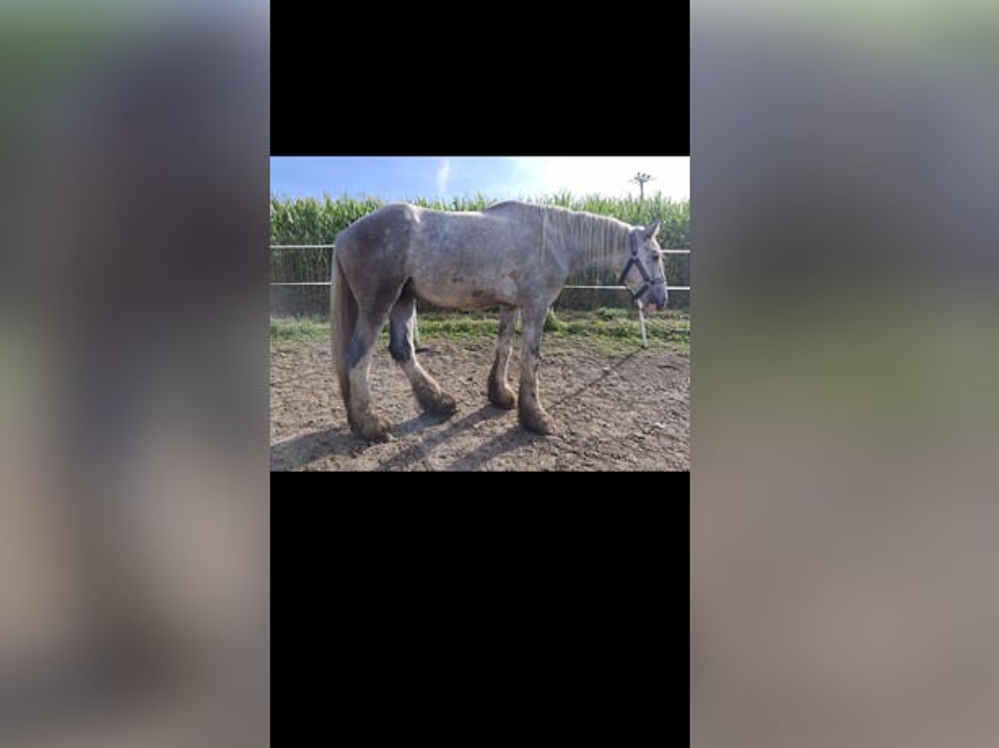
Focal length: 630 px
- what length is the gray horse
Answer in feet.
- 8 ft
